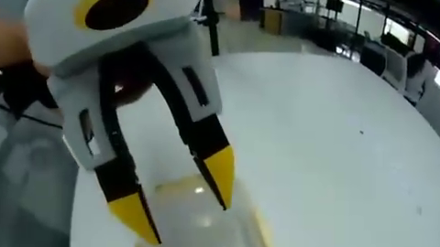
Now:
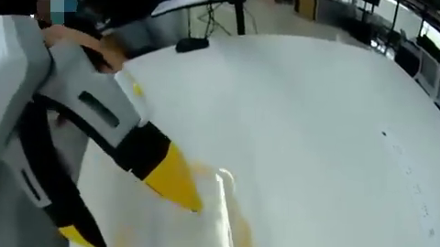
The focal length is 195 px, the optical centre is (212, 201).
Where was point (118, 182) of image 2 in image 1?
hidden
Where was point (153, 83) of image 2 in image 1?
[139, 106]
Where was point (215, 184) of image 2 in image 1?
hidden
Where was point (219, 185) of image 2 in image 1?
hidden
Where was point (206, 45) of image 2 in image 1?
hidden
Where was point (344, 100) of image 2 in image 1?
[320, 107]
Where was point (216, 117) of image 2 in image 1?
hidden
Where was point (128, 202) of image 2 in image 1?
hidden
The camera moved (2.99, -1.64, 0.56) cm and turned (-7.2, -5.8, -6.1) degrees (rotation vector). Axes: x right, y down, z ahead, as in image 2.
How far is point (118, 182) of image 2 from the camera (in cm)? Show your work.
In image 1: hidden, so can't triangulate
Estimated depth ≈ 27.4 cm
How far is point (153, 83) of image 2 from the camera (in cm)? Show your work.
In image 1: (139, 106)
Lens distortion: too large to triangulate
Estimated depth ≈ 38.0 cm
